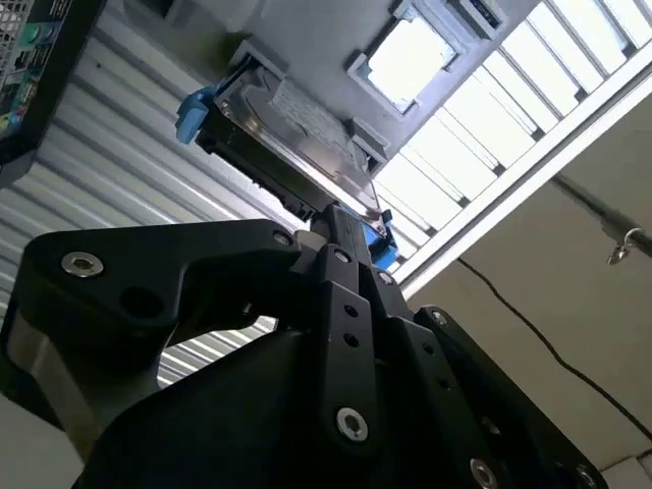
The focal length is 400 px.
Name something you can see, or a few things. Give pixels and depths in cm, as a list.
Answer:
- disk (296, 126): 20.5 cm

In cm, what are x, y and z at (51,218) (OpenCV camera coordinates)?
(-24.1, -2.2, 35.1)

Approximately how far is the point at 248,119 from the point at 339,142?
0.09 m

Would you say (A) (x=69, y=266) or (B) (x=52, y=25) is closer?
(A) (x=69, y=266)

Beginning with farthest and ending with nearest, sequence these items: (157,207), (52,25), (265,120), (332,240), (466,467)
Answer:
1. (157,207)
2. (52,25)
3. (265,120)
4. (332,240)
5. (466,467)

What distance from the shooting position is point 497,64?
0.959 ft

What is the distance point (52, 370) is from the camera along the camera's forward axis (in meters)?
0.07

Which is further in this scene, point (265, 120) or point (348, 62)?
point (348, 62)

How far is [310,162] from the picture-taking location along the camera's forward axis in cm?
18.3

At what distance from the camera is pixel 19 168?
29.2 cm

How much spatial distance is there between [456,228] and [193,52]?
0.848ft

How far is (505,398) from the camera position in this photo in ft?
0.30

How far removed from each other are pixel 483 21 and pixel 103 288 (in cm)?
27.3

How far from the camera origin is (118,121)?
12.10 inches

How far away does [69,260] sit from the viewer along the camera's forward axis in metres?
0.07

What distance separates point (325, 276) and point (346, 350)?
2.5 centimetres

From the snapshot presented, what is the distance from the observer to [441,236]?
14.54 inches

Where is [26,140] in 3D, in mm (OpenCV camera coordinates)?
(-219, -76, 293)
